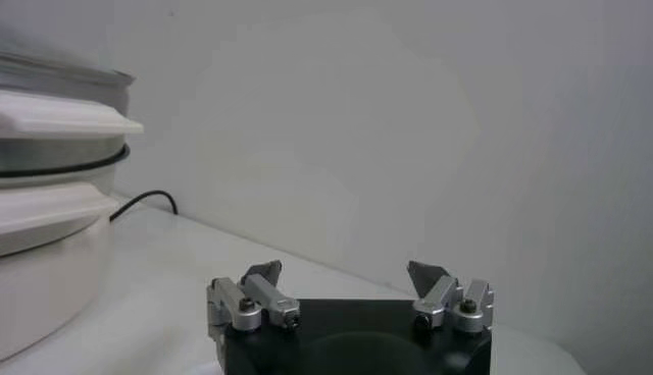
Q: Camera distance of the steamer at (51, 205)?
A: 215 mm
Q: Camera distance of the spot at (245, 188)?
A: 549 mm
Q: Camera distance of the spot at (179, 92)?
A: 554 mm
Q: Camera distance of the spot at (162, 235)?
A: 500 mm
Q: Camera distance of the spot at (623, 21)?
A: 384 mm
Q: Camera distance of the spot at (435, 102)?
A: 452 mm
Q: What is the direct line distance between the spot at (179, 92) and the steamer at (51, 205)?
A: 387 mm
